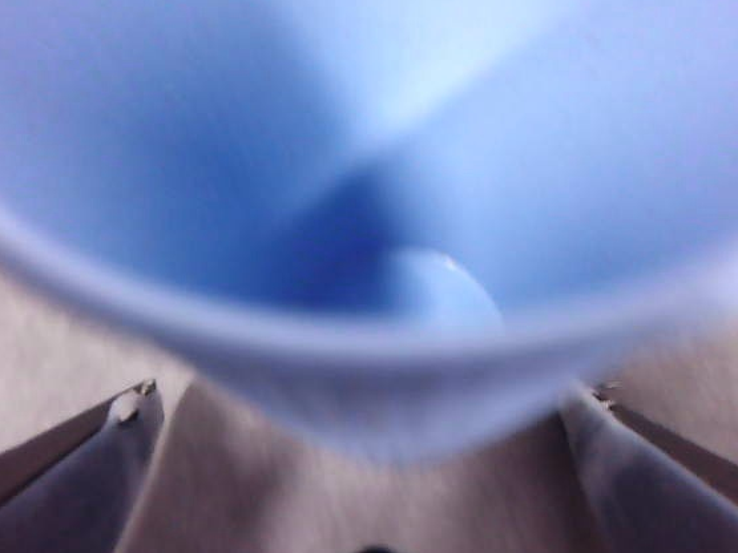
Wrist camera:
Distance of the cup at x=357, y=162 from the lens?
Around 124 mm

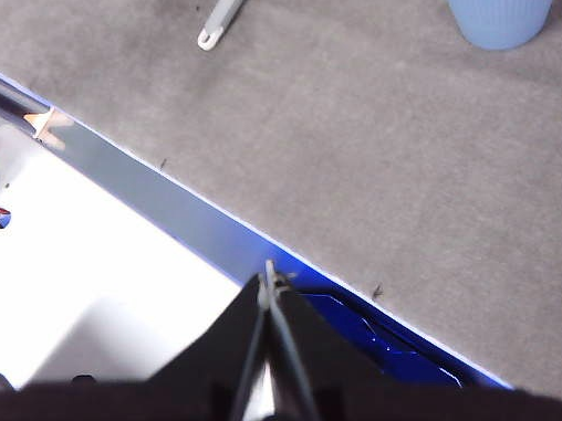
Distance of pixel x=506, y=371 from the lens?
Around 295 mm

